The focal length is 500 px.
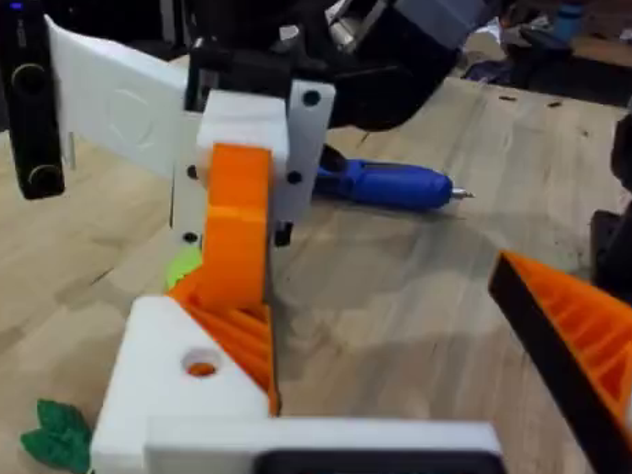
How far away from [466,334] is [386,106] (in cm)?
19.7

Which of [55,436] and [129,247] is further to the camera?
[129,247]

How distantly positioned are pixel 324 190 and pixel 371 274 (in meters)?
0.126

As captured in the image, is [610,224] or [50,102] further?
[610,224]

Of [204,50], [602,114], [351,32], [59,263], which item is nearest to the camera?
[204,50]

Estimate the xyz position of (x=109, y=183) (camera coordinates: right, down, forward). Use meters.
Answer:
(-0.233, -0.061, 0.545)

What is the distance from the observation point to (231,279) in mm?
140

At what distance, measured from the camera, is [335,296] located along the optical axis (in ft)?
1.410

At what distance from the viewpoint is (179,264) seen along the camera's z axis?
411 millimetres

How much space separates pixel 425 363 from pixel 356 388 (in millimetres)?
60

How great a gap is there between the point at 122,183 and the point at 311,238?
22.8 cm

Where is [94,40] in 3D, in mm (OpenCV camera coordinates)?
(-118, -104, 255)

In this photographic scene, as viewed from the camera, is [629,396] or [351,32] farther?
[351,32]

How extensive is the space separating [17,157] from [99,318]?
0.148m

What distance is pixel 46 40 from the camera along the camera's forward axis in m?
0.256

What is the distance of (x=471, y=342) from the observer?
40.3 cm

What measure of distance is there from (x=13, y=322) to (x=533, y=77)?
1.537m

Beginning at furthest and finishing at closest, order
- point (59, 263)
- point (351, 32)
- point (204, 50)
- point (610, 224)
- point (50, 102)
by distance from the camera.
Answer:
point (610, 224) > point (59, 263) > point (351, 32) > point (50, 102) > point (204, 50)

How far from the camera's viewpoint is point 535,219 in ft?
1.837

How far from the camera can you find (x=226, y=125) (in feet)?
0.593

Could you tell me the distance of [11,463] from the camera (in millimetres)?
280

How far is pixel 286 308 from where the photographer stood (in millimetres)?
411

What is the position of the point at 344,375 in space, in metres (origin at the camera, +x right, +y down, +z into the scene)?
(0.020, 0.100, 0.363)
